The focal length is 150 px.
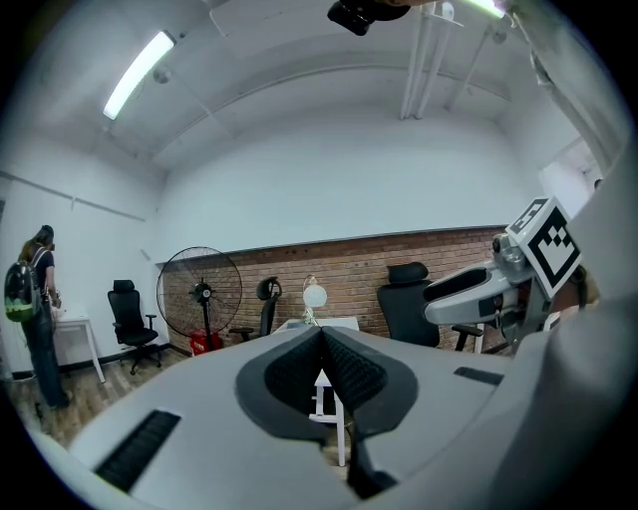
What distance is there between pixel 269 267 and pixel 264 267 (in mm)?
57

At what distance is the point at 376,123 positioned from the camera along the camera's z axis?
48.94 inches

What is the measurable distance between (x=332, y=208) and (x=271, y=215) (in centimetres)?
56.1

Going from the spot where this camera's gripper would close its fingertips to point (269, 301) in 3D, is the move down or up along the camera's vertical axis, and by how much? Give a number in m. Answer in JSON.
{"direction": "down", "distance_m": 0.256}

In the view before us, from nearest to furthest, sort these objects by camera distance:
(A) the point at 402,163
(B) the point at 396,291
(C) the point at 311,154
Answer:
(B) the point at 396,291 → (A) the point at 402,163 → (C) the point at 311,154

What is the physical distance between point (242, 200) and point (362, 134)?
1393 millimetres

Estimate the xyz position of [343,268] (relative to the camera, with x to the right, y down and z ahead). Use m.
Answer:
(0.185, 0.128, 1.320)

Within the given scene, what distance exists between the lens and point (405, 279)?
106.5 centimetres

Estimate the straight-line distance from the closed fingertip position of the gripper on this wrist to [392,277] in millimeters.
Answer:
1089

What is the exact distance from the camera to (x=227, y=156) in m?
1.51

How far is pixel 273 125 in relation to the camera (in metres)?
1.44

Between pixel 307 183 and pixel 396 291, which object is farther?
pixel 307 183

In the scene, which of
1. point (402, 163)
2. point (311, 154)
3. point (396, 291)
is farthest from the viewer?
point (311, 154)

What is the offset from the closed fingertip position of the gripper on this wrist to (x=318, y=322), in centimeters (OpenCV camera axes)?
(-4.2, 51.1, 106.5)

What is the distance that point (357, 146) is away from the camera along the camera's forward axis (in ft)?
4.10

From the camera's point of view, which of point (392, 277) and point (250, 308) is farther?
point (250, 308)

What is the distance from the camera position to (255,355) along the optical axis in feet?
0.22

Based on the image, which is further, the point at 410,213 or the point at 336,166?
the point at 336,166

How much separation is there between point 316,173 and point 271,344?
1.45 m

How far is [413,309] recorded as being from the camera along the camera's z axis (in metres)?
1.00

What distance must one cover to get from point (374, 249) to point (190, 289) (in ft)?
5.46

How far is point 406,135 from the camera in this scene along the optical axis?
1186mm

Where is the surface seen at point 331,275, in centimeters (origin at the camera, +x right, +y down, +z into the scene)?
(7.9, 19.2, 132.9)

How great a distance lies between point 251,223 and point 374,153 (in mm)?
1344

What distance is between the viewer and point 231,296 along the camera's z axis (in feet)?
4.70

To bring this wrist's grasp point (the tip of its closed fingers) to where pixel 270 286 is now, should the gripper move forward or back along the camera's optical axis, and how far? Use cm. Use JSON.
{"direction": "forward", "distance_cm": 99.1}

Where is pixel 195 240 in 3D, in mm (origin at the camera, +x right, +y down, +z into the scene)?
(-1508, -161, 1476)
